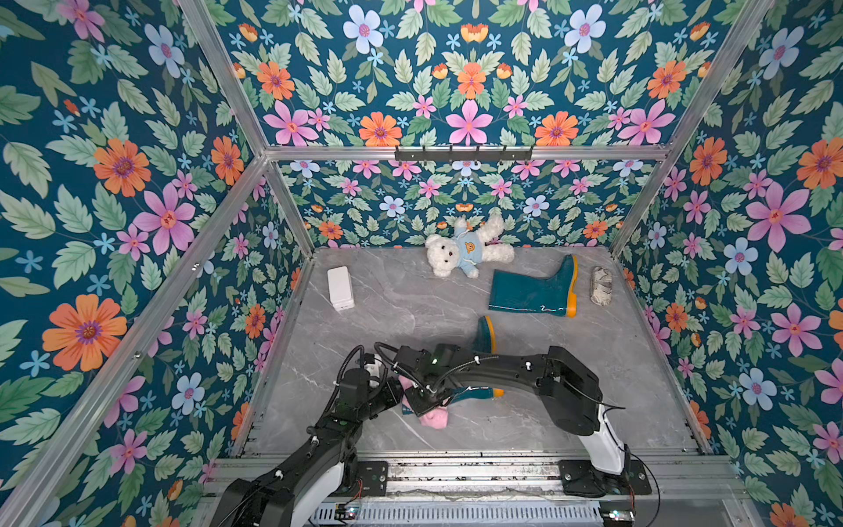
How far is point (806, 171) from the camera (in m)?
0.607
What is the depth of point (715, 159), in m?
0.814
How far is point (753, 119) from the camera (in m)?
0.715
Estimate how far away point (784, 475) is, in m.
0.653
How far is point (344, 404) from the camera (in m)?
0.676
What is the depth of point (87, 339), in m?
0.508
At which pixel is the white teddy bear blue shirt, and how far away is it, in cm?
(468, 247), 111.5 cm
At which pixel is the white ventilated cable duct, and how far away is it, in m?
(484, 514), 0.712 m
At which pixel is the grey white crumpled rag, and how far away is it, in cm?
(601, 290), 106.5 cm
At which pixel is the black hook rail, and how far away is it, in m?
(496, 153), 0.943 m
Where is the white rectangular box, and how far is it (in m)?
(339, 289), 1.054 m
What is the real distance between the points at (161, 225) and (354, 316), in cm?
53.9
